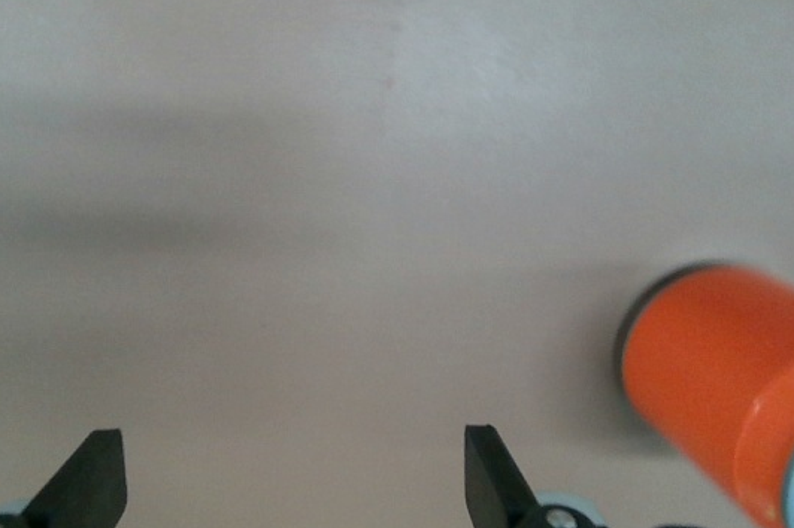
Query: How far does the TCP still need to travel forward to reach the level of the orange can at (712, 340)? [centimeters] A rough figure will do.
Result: Along the gripper's pointing direction, the orange can at (712, 340) lies ahead of the fingertips by 29 cm.
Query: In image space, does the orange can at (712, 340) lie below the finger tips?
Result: No.
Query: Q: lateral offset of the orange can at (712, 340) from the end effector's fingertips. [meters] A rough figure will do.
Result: The lateral move that lines the hand up with the orange can at (712, 340) is 0.32 m to the right.
